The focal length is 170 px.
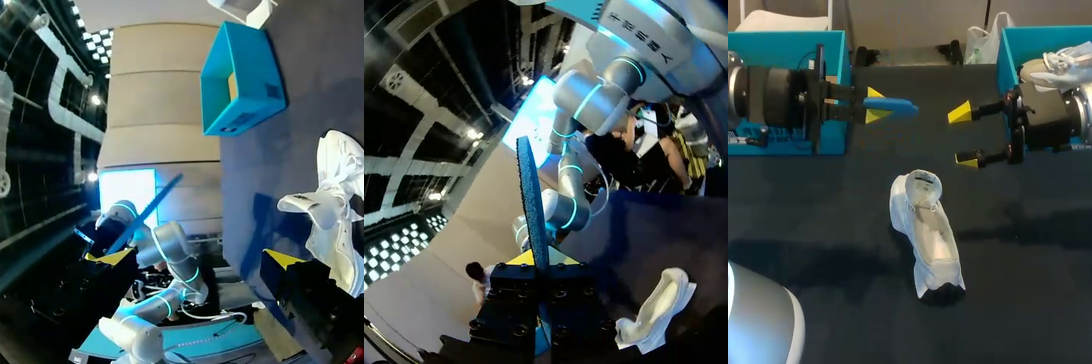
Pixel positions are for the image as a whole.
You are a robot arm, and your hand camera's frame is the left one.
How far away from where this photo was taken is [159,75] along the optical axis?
2101mm

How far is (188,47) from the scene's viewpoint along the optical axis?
6.452 feet

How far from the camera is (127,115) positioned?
7.142 ft

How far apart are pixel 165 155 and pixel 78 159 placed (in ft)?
14.95

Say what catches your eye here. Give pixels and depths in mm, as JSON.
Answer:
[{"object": "shoe", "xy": [345, 209], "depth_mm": 144}]

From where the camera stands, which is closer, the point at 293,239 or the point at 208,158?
the point at 293,239

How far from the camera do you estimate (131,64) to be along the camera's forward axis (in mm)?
1973

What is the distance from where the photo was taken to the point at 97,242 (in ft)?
0.90

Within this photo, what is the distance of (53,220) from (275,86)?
5.39 meters

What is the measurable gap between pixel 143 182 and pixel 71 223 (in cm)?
431.1

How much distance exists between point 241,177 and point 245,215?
160 mm

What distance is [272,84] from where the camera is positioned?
0.35m

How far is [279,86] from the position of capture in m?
0.35

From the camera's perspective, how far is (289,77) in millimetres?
317

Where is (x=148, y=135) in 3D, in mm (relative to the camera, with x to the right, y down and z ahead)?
(-432, -581, 2114)

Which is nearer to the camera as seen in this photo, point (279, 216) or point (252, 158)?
point (279, 216)

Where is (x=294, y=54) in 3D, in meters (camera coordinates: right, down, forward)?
(0.261, -0.319, 0.272)

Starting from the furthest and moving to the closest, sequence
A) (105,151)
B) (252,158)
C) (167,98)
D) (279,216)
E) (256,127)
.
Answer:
(167,98) > (105,151) > (252,158) > (256,127) > (279,216)
